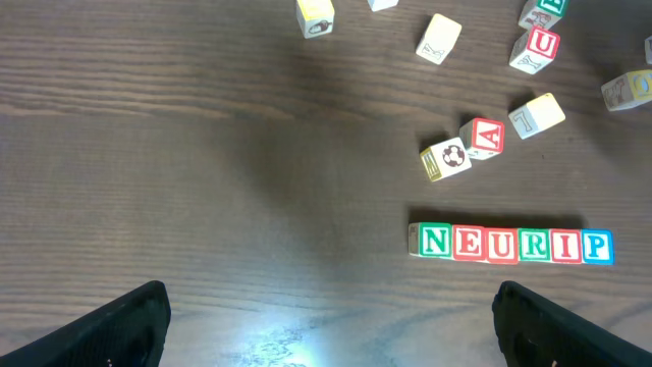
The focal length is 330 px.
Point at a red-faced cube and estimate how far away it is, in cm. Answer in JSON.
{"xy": [483, 132], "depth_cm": 30.5}
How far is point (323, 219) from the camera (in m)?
0.311
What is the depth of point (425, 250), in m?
0.284
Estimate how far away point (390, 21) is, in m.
0.351
